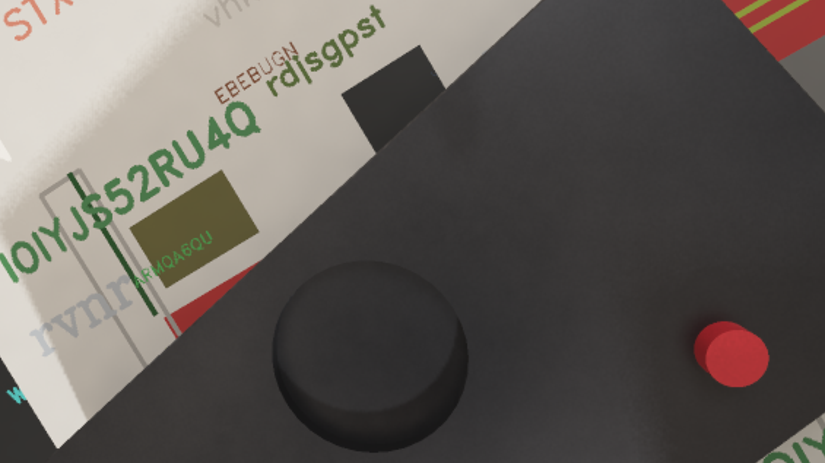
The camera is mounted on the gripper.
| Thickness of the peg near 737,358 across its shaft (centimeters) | 1.3 centimetres |
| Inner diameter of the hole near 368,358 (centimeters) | 4.8 centimetres |
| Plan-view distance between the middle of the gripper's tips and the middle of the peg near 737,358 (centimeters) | 7.7 centimetres |
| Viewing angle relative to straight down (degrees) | 8 degrees |
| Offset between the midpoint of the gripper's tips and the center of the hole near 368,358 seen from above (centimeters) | 1.4 centimetres |
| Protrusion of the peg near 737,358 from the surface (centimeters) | 0.7 centimetres |
